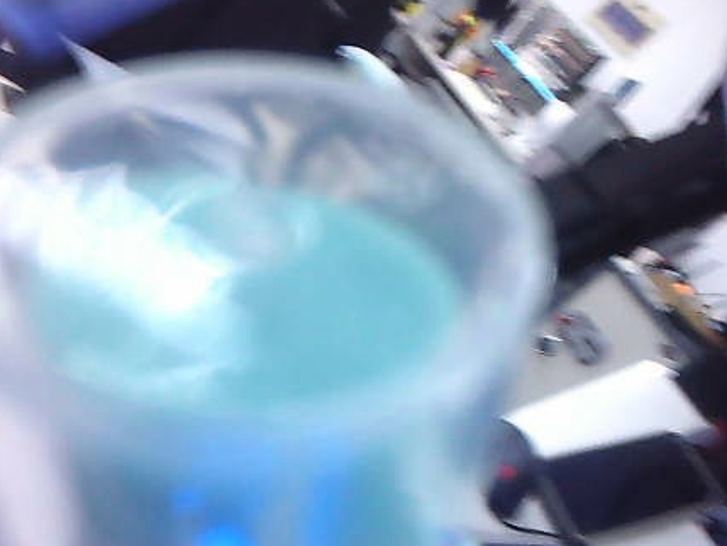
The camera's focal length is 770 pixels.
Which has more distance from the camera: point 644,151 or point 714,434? Point 714,434.
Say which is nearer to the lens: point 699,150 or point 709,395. Point 699,150.
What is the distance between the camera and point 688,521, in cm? 61.5 centimetres.
